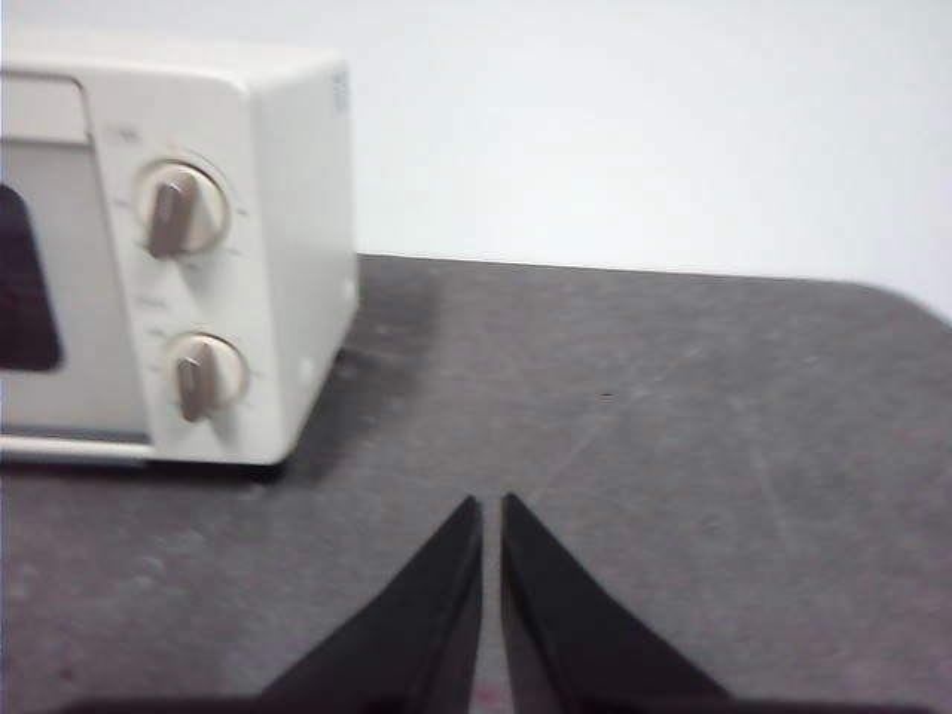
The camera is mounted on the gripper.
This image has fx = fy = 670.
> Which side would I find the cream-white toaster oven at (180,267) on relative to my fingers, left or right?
Left.
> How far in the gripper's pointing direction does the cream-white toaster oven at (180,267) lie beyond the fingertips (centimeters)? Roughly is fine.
About 17 cm.
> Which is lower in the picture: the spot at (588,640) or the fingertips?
The spot at (588,640).
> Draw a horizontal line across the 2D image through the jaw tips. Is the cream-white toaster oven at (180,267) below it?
No.
